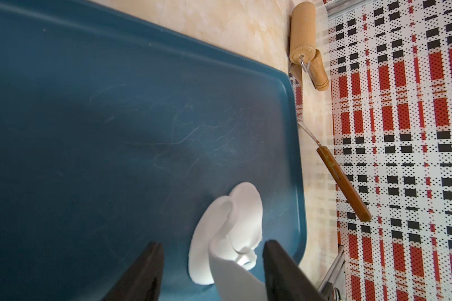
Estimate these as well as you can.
What is the lateral distance, with direction, from the gripper tips to the white dough @ x=246, y=212?
Right: 35 millimetres
how far ahead along the gripper direction is the white dough @ x=246, y=212
81 millimetres
